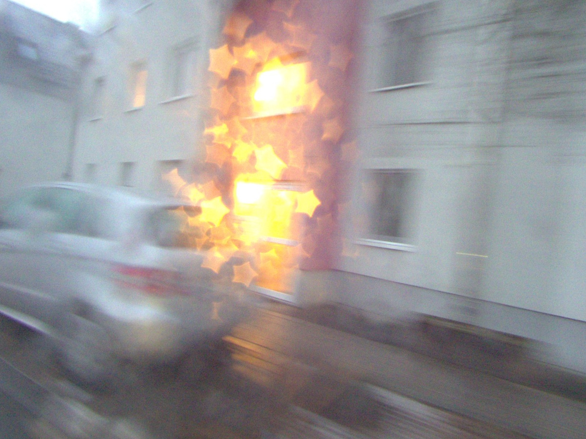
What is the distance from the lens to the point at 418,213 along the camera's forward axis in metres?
6.19

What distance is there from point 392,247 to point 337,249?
1.13 meters

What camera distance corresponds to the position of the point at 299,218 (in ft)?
22.5

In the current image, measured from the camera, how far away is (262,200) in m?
7.69

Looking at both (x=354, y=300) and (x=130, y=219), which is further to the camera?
(x=354, y=300)

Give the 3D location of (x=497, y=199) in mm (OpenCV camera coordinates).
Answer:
(2991, -288, 5364)

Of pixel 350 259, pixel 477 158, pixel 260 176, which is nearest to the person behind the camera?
pixel 477 158

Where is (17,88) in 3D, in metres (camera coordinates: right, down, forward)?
(-12.02, -5.49, 17.07)

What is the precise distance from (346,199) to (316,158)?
107 centimetres

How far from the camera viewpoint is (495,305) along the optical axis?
5.29m

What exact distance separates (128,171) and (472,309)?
9689 millimetres

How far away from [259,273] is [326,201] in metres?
3.11

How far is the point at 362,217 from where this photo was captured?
6968mm

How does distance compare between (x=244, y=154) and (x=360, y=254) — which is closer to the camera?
(x=360, y=254)

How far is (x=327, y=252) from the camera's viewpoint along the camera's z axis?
6948 mm

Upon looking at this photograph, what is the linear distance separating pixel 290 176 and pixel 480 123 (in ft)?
17.6

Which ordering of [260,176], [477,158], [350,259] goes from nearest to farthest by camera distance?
[477,158] → [350,259] → [260,176]

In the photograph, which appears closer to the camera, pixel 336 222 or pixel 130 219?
pixel 130 219

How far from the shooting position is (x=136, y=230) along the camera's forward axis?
3.03m

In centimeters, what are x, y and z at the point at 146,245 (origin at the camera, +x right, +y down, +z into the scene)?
(-114, 20, 296)

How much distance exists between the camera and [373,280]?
671 cm

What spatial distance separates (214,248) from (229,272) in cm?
30

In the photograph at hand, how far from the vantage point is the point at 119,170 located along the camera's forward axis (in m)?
11.1
